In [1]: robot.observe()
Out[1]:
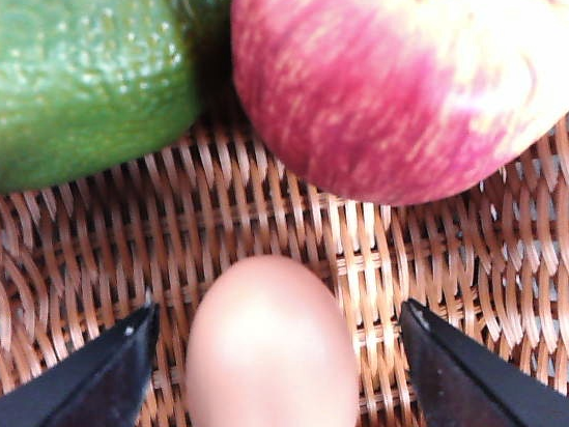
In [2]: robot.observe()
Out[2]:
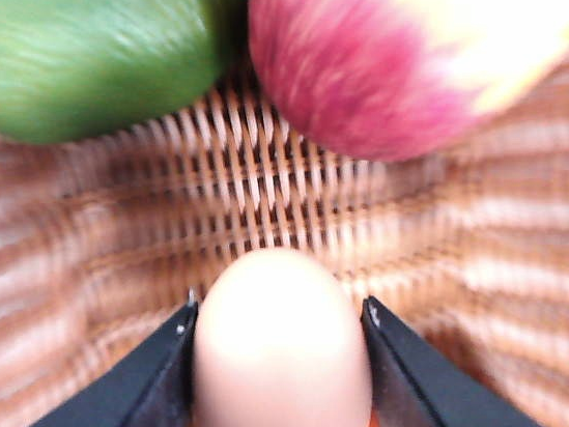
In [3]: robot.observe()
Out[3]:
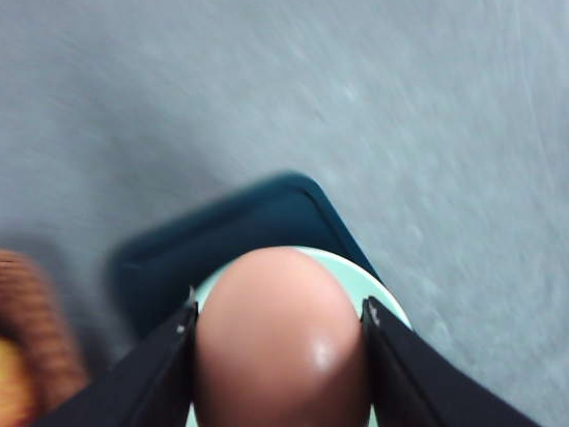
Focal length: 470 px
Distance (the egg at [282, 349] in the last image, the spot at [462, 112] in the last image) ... 15.1 inches
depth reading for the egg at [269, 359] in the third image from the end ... 4.1 inches
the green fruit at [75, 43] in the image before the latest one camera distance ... 4.0 inches
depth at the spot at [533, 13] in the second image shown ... 3.5 inches
